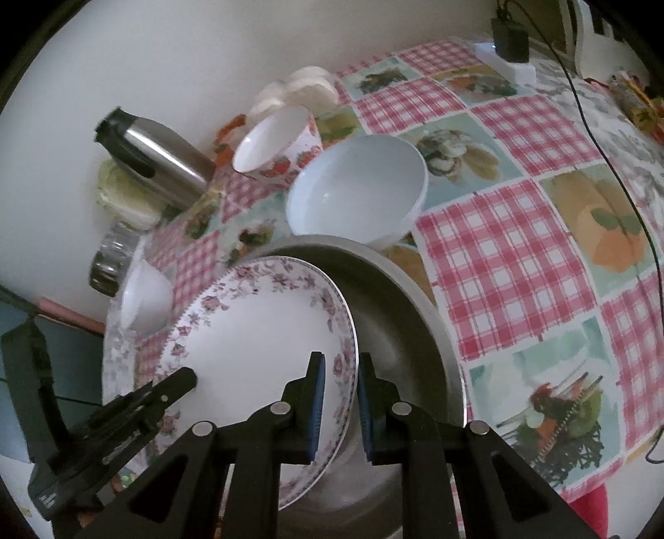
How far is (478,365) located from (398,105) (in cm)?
31.3

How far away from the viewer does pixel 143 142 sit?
0.295 metres

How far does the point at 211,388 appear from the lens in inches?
7.10

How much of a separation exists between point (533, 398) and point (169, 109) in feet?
2.526

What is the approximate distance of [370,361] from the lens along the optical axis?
4.37 inches

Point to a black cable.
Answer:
(614,174)

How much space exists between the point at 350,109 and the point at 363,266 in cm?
28.8

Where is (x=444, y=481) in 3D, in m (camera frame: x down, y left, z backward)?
(0.045, -0.026, -0.044)

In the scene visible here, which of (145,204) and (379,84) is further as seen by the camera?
(145,204)

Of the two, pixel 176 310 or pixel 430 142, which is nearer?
pixel 430 142

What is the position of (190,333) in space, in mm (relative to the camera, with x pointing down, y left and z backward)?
(37, 127, -195)

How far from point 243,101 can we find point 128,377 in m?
0.655

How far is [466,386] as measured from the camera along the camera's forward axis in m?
0.149

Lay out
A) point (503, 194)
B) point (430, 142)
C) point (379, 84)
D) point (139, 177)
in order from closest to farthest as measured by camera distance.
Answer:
point (503, 194), point (430, 142), point (379, 84), point (139, 177)

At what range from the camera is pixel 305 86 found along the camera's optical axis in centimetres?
27.0

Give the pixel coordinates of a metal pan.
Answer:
(399, 315)

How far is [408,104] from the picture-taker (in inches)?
9.95

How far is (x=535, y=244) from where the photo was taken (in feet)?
0.494

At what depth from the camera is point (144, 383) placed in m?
0.337
